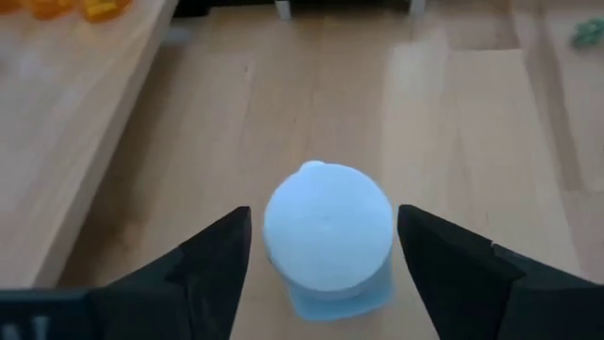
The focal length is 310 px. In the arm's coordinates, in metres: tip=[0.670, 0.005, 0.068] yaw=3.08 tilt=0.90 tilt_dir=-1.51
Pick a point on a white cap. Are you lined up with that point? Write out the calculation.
White cap: pixel (327, 237)
Going straight down, the gripper lands at: (330, 218)
Offset right in the picture ≈ 0.001 m
Offset up in the picture ≈ -0.013 m
Picture right, in the arm's axes = (cos(yaw), sin(yaw)) = (cos(3.08), sin(3.08)) = (-0.998, 0.062)
Picture up, in the arm's axes = (-sin(yaw), cos(yaw)) = (-0.062, -0.998)
Move = offset right × picture right + offset up × picture up = 0.001 × (-0.998, 0.062) + (-0.013) × (-0.062, -0.998) = (0.000, 0.013) m
Target = tip + move = (0.670, 0.005) + (0.000, 0.013) = (0.670, 0.018) m
Length of the move = √(0.000² + 0.013²) = 0.013 m
Lined up (within 0.02 m)? 0.013 < 0.02, so yes
